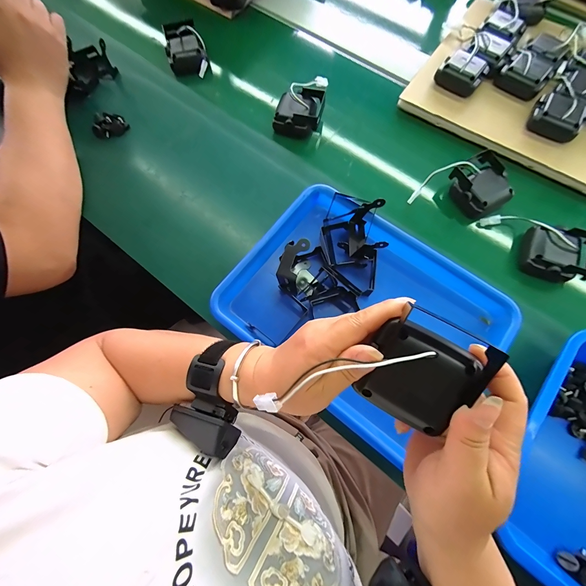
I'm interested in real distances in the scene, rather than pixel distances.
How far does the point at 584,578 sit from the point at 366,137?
0.614 metres

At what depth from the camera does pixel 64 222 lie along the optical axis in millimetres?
373

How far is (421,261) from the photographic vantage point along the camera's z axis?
1.284ft

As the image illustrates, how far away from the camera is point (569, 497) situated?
0.308 m

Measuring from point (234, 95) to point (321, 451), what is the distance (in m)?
0.649

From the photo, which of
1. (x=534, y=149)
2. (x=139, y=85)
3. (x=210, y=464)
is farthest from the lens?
(x=139, y=85)

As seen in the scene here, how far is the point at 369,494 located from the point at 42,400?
487 mm

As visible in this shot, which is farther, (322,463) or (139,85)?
(139,85)

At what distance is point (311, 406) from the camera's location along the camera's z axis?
203mm

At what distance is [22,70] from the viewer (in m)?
0.369

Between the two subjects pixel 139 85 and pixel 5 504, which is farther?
pixel 139 85

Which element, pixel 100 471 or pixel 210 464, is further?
pixel 210 464

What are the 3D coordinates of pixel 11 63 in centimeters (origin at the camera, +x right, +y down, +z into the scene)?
(-36.8, -30.0, 35.4)

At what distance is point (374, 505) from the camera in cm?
45.1

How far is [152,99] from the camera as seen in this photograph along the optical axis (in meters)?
0.496

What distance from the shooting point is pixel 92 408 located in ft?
0.711

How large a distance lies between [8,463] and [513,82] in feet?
2.506

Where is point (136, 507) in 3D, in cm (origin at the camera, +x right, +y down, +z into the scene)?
(-10.2, 14.0, 17.7)

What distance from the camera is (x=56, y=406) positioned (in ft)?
0.661

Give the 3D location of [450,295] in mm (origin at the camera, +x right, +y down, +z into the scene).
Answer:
(223, 4, 384)

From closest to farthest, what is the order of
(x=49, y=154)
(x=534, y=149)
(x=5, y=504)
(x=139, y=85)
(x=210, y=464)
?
1. (x=5, y=504)
2. (x=210, y=464)
3. (x=49, y=154)
4. (x=534, y=149)
5. (x=139, y=85)

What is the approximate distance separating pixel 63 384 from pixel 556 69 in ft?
2.633

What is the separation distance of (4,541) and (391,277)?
1.396 feet
